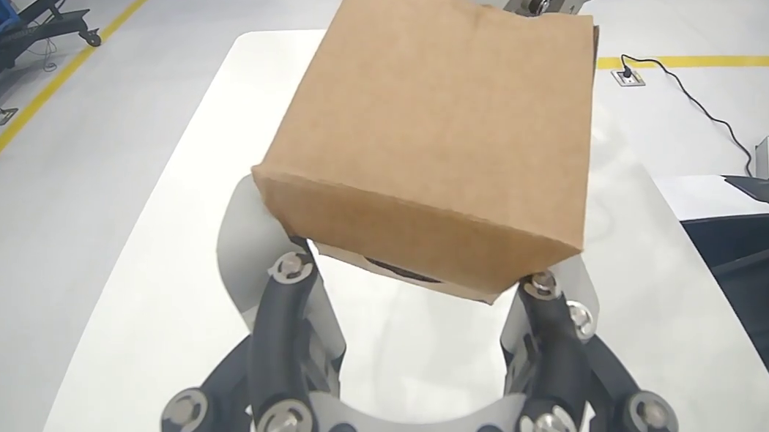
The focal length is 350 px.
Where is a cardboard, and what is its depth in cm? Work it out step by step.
Pixel: (431, 144)
Endpoints: (290, 105), (588, 169)
Size in pixels = √((588 - 290)² + (169 - 105)²) = 305 px
Real size ≈ 8.0 cm
Depth = focal length × real size / size in pixels = 350 × 8.0 / 305 = 9.2 cm
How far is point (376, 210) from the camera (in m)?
0.089
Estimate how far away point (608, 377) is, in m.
0.081
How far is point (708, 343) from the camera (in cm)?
29.9
